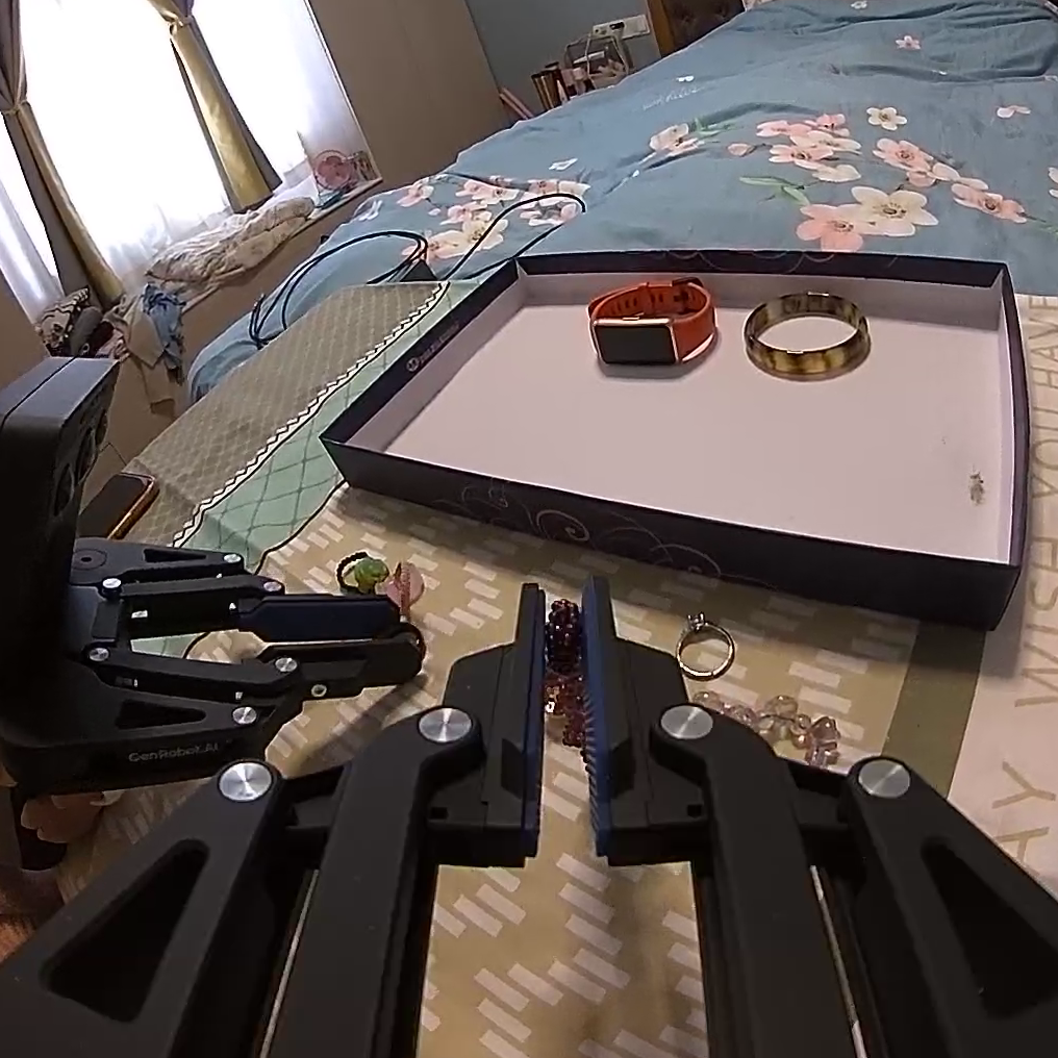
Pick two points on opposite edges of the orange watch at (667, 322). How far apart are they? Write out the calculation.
Physical span ≈ 6.2 cm
Endpoints: (591, 329), (715, 318)
Span in pixels = sqrt((715 - 591)^2 + (329 - 318)^2) = 124 px
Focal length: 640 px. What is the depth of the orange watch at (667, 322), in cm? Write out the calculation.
Depth = focal length * physical span / span in pixels = 640 * 6.2 / 124 = 32.0 cm
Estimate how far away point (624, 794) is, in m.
0.071
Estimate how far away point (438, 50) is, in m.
2.402
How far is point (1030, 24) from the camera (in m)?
1.020
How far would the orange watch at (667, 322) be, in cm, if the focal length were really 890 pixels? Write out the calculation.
Depth = focal length * physical span / span in pixels = 890 * 6.2 / 124 = 44.5 cm
